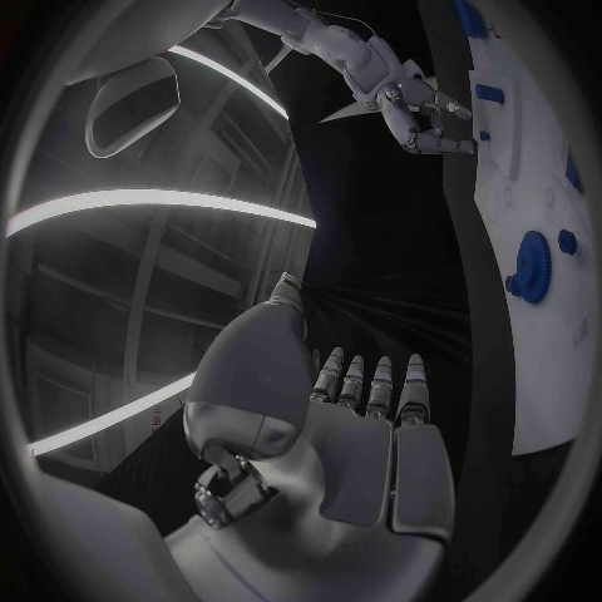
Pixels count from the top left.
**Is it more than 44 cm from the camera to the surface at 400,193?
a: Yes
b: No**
a

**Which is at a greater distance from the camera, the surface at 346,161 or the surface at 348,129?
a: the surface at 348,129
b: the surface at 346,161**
b

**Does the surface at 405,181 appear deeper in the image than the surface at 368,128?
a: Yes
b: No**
a

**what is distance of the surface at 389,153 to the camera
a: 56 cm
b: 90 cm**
b

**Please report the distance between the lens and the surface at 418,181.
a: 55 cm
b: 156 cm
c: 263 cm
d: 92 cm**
d

